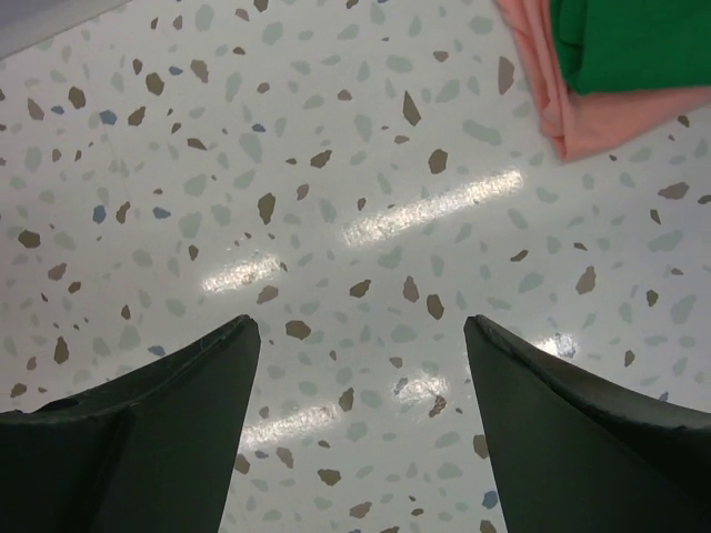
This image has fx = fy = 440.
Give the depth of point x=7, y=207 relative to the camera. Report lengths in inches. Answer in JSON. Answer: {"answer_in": 15.0}
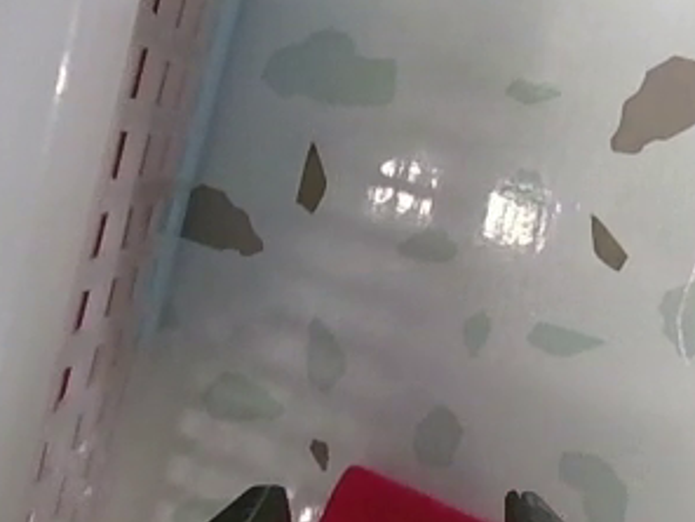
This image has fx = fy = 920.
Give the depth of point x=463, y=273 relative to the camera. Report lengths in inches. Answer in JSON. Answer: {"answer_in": 6.8}
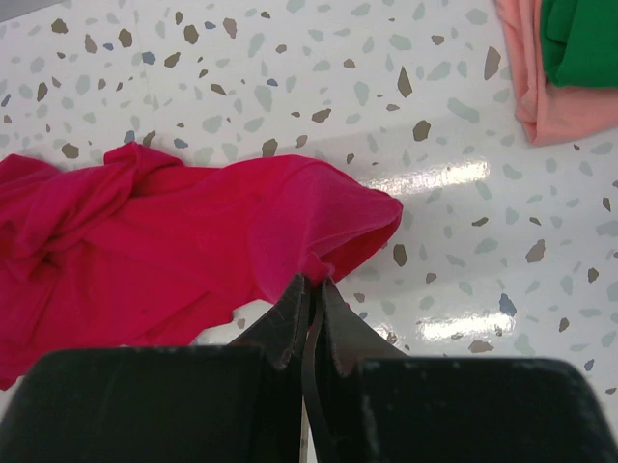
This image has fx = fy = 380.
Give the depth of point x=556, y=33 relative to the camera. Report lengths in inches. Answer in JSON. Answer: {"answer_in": 10.7}
